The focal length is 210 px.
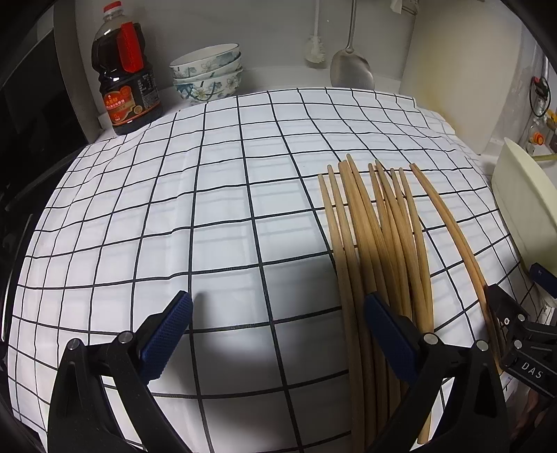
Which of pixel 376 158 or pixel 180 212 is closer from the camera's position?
pixel 180 212

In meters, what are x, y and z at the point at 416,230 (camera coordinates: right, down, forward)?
(0.115, -0.002, 0.152)

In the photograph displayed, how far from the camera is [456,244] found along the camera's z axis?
14.6 centimetres

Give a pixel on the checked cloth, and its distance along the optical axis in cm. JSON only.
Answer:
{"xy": [209, 209], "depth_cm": 16.7}

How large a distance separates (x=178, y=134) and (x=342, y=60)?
311 mm

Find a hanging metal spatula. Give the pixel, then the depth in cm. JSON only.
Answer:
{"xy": [352, 70], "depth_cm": 28.6}

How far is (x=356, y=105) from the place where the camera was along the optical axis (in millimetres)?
285

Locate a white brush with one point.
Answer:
[317, 49]

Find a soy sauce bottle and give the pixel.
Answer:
[125,77]

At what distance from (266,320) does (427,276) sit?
0.12m

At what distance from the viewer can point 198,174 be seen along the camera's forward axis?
193mm

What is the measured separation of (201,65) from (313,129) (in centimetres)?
18.8

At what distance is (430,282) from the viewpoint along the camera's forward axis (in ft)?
0.42

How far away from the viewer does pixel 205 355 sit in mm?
103

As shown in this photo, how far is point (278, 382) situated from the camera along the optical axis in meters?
0.10

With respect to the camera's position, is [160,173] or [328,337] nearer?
[328,337]

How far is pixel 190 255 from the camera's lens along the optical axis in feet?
0.46

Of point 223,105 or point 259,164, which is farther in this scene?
point 223,105

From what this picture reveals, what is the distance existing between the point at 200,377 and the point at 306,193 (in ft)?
0.52

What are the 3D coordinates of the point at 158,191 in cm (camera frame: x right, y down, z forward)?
(-11.7, -4.1, 18.2)

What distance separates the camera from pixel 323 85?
1.232ft
